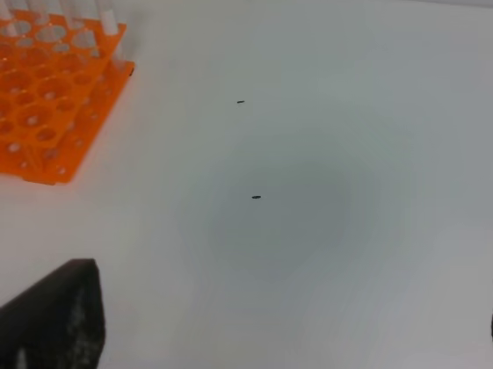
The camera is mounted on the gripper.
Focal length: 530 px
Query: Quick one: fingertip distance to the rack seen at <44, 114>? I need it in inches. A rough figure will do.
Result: 15
